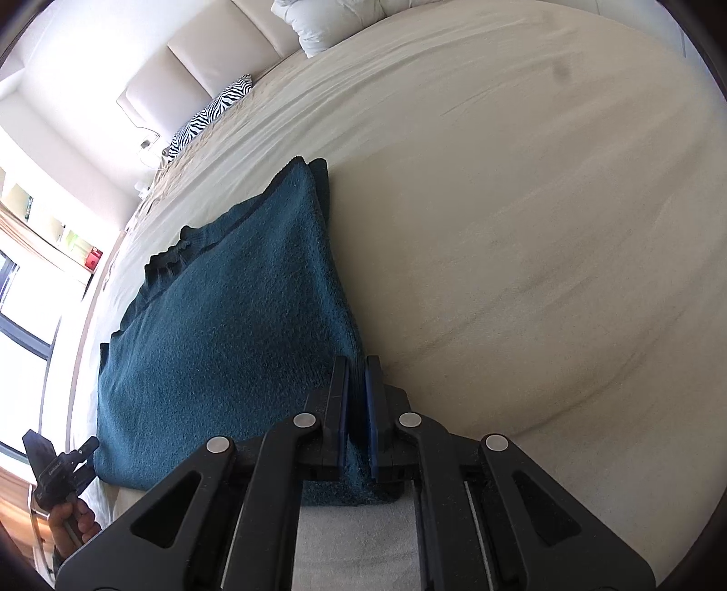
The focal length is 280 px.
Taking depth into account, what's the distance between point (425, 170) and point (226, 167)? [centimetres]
Approx. 41.5 centimetres.
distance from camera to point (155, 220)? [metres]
Approx. 0.574 metres.
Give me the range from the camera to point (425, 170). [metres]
Approx. 0.181 metres.
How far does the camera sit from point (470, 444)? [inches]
Approx. 2.8 inches.
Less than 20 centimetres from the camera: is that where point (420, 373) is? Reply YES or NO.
YES.
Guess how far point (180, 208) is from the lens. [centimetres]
Approx. 47.7 centimetres.
